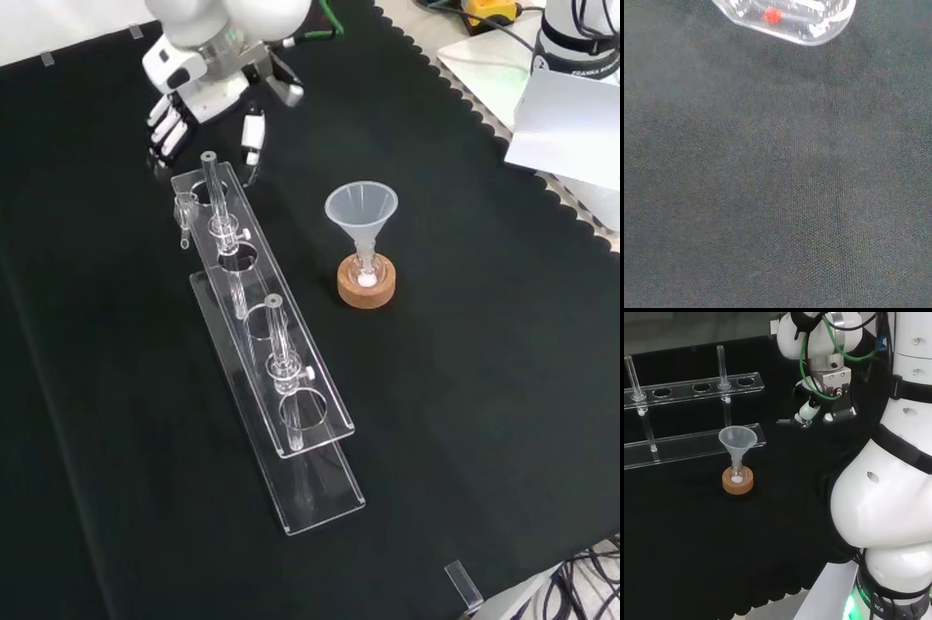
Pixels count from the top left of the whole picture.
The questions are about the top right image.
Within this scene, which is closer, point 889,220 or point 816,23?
point 889,220

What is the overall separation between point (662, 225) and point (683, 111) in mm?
50

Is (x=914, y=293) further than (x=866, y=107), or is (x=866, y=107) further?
(x=866, y=107)

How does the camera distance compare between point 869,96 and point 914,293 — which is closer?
point 914,293

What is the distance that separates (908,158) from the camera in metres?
0.204

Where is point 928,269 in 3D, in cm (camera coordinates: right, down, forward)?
(5.1, 3.9, 18.2)

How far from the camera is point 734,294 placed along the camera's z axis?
6.73 inches

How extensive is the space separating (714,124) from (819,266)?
2.72 inches

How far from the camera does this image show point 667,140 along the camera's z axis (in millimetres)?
200

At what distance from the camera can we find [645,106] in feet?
0.684

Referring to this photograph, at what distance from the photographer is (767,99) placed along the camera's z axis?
214 millimetres

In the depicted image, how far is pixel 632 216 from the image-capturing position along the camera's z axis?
18.2 cm

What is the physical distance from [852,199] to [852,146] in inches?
0.93

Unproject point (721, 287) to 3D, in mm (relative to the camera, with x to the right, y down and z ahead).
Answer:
(-19, 45, 171)

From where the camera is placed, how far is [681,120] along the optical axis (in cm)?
20.5

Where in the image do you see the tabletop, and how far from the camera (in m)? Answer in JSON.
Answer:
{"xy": [737, 211], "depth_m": 0.185}

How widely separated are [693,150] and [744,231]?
0.039 meters

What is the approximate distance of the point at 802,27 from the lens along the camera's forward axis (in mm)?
230
